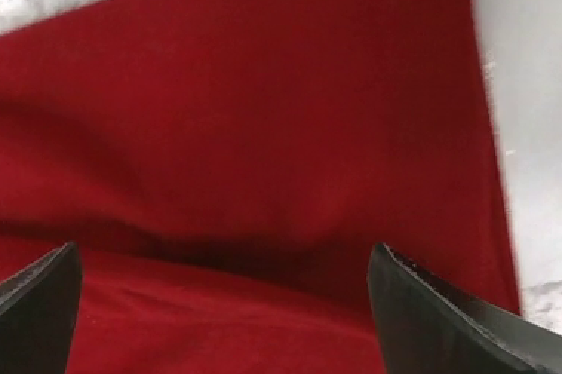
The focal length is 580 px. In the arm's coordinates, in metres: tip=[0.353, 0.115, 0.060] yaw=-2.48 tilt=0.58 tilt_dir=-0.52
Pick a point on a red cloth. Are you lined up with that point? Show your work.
Red cloth: at (257, 116)
Where the gripper would land: (255, 202)
Gap right in the picture: about -0.001 m
Gap up in the picture: about 0.028 m
Picture right, in the arm's axes = (cos(yaw), sin(yaw)) = (cos(-2.48), sin(-2.48)) = (-0.789, -0.614)
Picture up, in the arm's axes = (-sin(yaw), cos(yaw)) = (0.614, -0.789)
Move = gap right * picture right + gap up * picture up = -0.001 * (-0.789, -0.614) + 0.028 * (0.614, -0.789) = (0.018, -0.021) m
Target = tip + move = (0.353, 0.115) + (0.018, -0.021) = (0.371, 0.094) m
Distance to move = sqrt(0.018^2 + (-0.021)^2) = 0.028 m
Lined up (within 0.02 m)? 0.028 >= 0.02, so no
